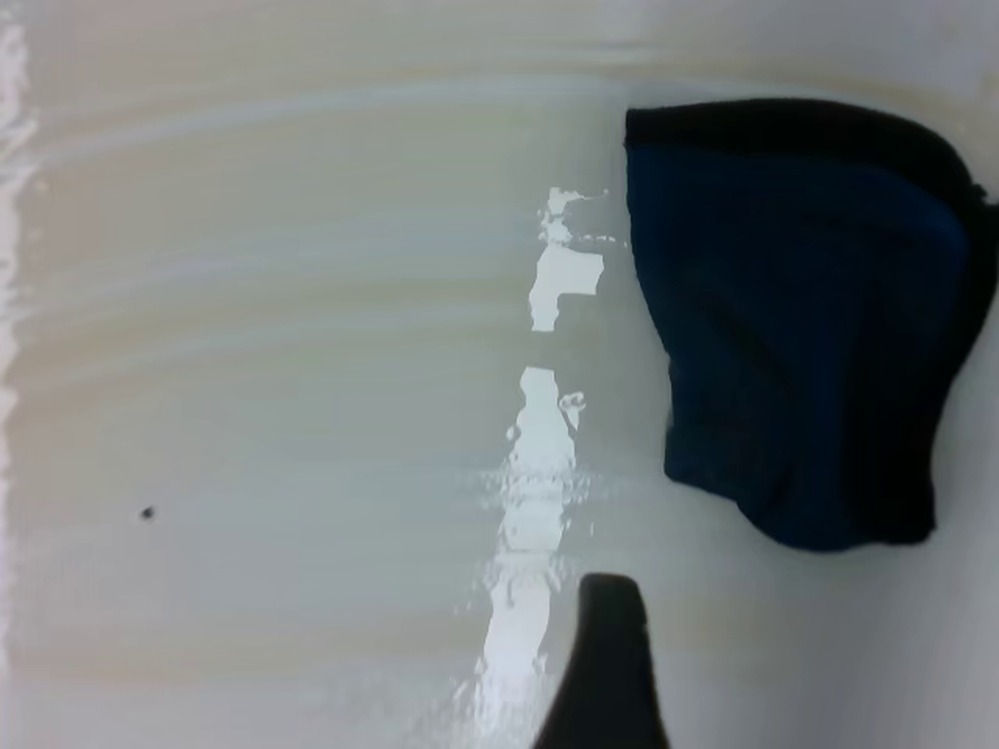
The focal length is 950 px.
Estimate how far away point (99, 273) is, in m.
0.290
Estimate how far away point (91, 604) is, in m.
0.315
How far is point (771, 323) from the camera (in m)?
0.270
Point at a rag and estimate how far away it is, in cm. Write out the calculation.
Location: (804, 312)
Edges: (808, 101), (830, 551)
Span in the image = √((830 - 808)² + (551 - 101)²) = 451 px
Real span ≈ 13.2 cm
Distance from the camera = focal length · real span / span in the image = 950 · 13.2 / 451 = 27.8 cm
